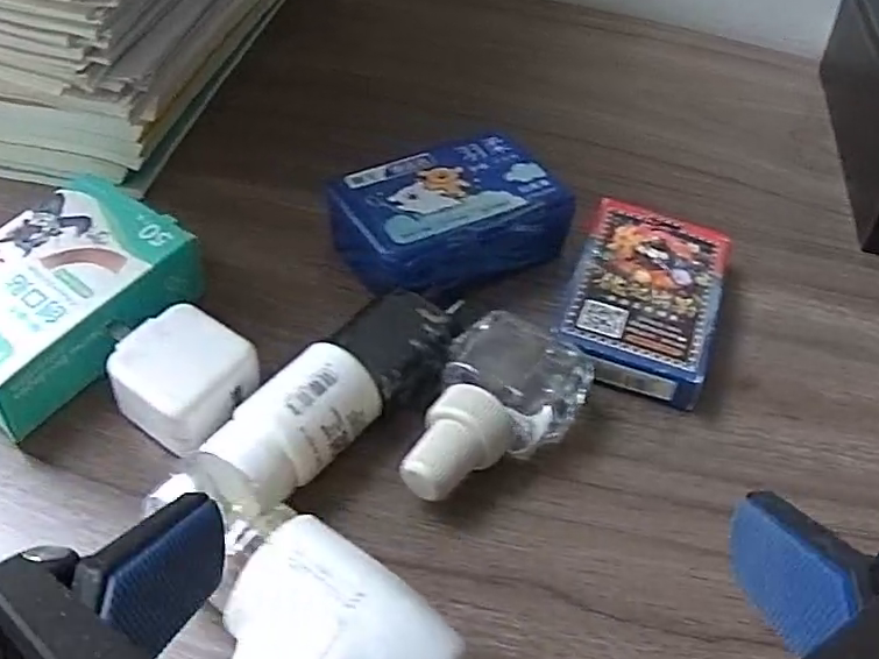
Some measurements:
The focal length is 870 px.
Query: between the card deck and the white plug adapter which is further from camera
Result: I think the card deck.
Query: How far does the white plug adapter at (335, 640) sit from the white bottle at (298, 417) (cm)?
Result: Looks like 8.6 cm.
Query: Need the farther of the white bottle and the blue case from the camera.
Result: the blue case
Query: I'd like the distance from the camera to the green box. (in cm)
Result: Approximately 28.7 cm.
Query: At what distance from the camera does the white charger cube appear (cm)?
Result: The depth is 27.6 cm.
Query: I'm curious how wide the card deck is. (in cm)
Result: I'd put it at 6.1 cm.
